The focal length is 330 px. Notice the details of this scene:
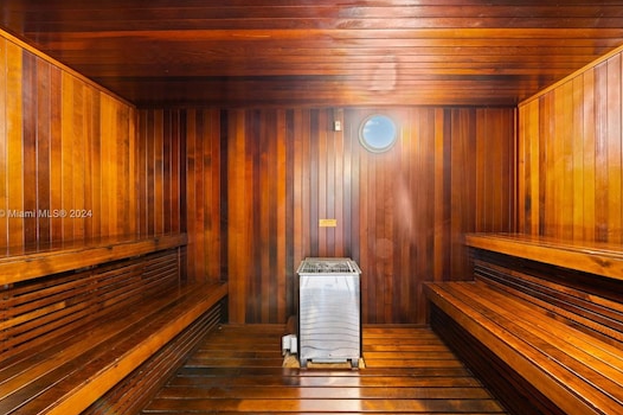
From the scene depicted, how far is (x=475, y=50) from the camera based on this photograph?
2294 mm

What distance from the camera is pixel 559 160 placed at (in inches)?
115

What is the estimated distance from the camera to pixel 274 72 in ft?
8.95

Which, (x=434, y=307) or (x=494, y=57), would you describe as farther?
(x=434, y=307)

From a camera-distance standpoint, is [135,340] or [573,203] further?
[573,203]

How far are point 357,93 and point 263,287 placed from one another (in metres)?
2.25

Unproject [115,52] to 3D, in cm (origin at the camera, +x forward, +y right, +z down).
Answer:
(242, -139, -110)

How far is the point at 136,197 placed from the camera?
360 centimetres

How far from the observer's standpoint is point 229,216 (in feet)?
12.0

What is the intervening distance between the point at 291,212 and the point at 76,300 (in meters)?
2.03

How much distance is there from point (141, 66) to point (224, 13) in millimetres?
1120

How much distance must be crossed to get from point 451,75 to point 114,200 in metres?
3.27

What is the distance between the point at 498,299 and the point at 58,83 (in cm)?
388

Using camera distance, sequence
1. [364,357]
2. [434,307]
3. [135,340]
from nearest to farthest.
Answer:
[135,340], [364,357], [434,307]

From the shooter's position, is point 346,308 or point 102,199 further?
point 102,199

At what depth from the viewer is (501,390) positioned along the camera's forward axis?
2.17 metres

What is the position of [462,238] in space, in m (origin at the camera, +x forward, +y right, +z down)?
(3.56, 1.66, 0.35)

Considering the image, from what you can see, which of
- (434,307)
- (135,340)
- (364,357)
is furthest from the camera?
(434,307)

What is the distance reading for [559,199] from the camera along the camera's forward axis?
9.62 ft

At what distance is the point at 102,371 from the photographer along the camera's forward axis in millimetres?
1604

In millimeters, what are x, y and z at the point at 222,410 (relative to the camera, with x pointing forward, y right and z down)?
(2135, -578, 1323)

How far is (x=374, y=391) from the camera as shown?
7.60ft

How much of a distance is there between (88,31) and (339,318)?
2621 mm
